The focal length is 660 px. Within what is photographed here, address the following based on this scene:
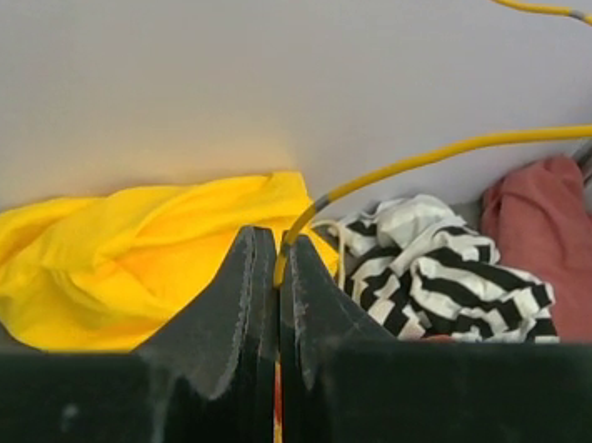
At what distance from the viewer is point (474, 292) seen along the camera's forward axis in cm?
64.0

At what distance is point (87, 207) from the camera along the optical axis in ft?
1.734

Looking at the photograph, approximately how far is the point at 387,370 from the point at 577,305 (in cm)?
76.4

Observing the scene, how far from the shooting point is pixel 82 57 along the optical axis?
17.22 inches

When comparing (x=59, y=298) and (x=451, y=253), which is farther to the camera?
(x=451, y=253)

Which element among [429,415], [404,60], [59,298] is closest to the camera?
[429,415]

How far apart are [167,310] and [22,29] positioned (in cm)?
22.7

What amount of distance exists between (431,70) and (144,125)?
25.7 cm

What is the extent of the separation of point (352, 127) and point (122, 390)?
1.932 ft

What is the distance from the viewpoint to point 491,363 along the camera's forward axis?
1.37 inches

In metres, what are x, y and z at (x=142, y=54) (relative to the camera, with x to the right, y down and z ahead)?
(-0.108, -0.118, 0.452)

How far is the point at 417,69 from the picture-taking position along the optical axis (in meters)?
0.571

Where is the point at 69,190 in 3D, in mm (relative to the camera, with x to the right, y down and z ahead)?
(-191, -26, 548)

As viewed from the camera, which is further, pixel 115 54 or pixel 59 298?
pixel 59 298

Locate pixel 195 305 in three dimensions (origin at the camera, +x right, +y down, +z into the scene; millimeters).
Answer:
(-15, 12, 98)

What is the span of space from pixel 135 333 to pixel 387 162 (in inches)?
12.13

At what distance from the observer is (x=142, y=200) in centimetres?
53.0

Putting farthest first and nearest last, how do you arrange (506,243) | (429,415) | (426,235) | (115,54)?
(506,243), (426,235), (115,54), (429,415)

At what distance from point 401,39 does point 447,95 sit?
0.112 m

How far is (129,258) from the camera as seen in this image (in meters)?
0.508

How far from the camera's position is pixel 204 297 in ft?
0.331

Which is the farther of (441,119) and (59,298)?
(441,119)

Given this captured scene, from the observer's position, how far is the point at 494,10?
539mm
